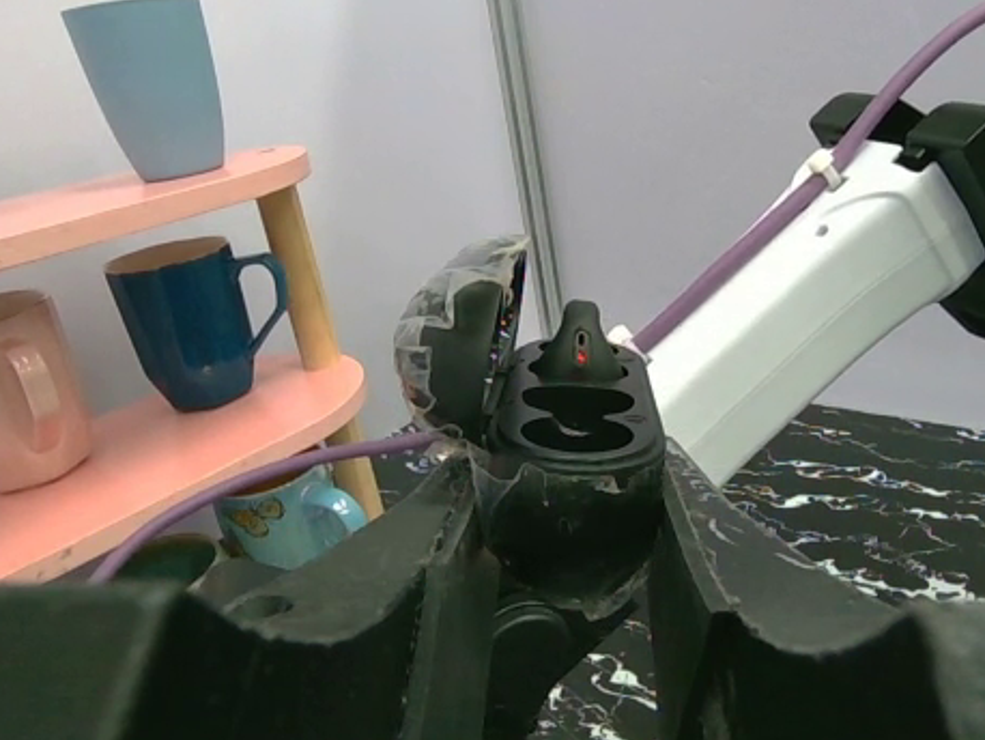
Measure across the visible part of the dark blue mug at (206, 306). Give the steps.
True span ≈ 11.5 cm
Opposite edges: (181, 242), (242, 394)
Apparent span = √((242 - 181)² + (394 - 242)²) = 164 px
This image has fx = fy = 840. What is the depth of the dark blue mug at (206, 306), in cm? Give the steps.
Depth = focal length × true span / apparent span = 840 × 11.5 / 164 = 58.9 cm
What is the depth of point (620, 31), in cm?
94.5
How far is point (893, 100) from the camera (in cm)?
31.7
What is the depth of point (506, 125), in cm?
105.6
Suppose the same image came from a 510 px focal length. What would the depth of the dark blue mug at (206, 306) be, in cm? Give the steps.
Depth = focal length × true span / apparent span = 510 × 11.5 / 164 = 35.8 cm
